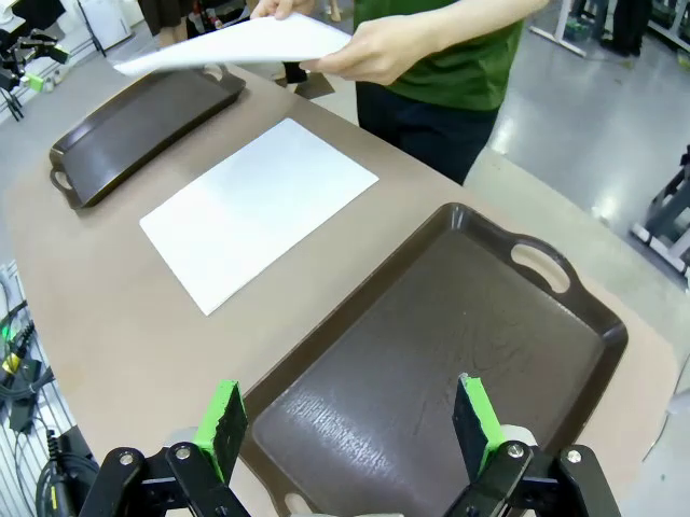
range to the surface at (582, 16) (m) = 2.34
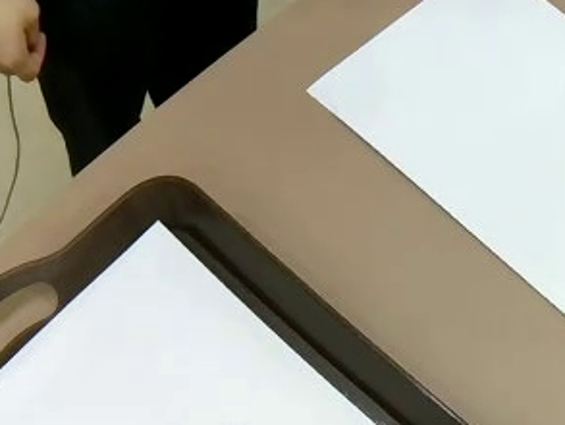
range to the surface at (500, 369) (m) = 0.40
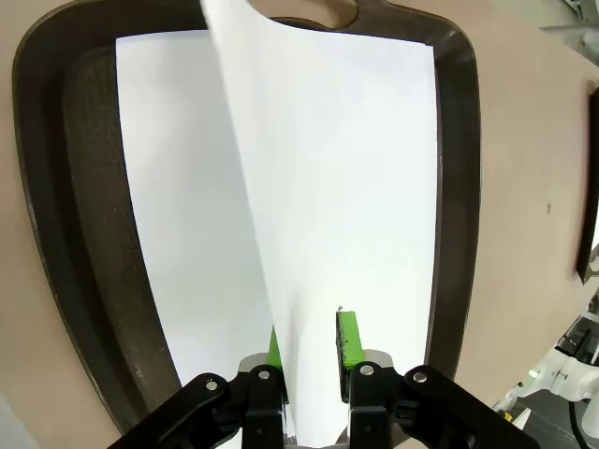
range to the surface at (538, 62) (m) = 0.31
